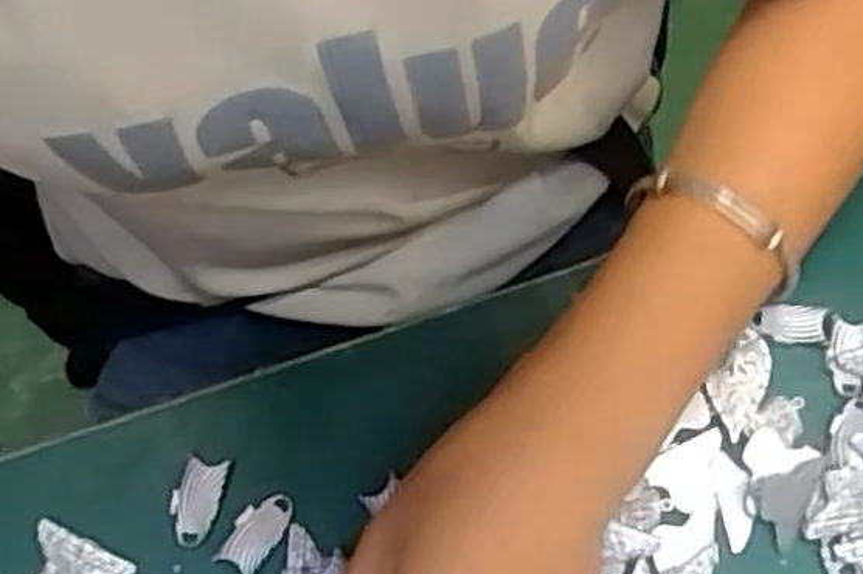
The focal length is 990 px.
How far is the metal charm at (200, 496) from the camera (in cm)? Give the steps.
Edges: (205, 461), (182, 546)
Real size ≈ 3.1 cm
Apparent size = √((205 − 182)² + (546 − 461)²) = 88 px
Distance = focal length × real size ÷ apparent size = 990 × 3.1 ÷ 88 = 34.9 cm
